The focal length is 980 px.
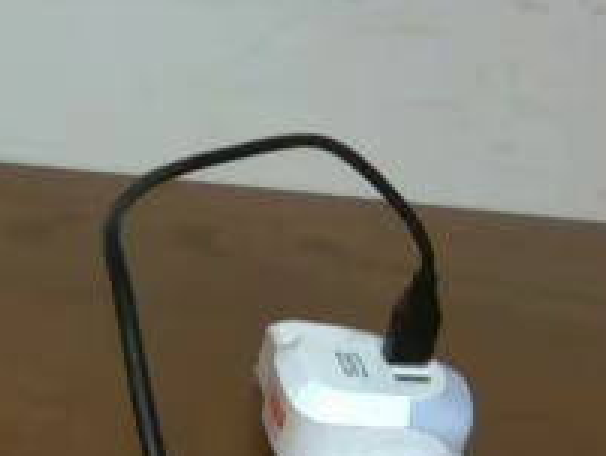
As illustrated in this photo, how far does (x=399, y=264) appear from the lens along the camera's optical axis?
1.888 ft

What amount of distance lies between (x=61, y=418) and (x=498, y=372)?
0.23m

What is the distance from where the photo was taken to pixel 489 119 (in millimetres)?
670

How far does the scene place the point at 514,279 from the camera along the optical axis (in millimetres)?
604

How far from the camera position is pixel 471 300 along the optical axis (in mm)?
567

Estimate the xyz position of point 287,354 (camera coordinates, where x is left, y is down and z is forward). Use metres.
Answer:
(0.007, 0.047, 0.372)

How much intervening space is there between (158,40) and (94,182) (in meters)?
0.09

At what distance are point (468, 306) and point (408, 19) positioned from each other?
7.16 inches

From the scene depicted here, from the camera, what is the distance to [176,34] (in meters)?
0.60

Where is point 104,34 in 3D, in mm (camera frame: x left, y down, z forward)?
(119, -116, 587)

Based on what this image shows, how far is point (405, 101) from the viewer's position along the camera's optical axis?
651 millimetres

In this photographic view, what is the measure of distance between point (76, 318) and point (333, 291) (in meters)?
0.14

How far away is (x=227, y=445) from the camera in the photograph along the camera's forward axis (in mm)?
390

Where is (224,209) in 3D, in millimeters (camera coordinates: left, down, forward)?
(48, -11, 599)

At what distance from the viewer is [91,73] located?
0.59 metres

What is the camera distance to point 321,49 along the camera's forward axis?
62.4cm

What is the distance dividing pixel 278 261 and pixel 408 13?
0.18m
